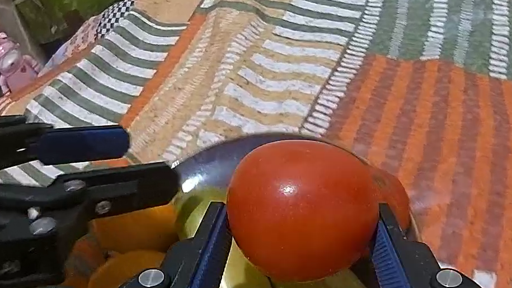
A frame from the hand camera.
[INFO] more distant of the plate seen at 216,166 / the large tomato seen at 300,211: plate
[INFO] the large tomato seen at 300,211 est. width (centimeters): 4.6
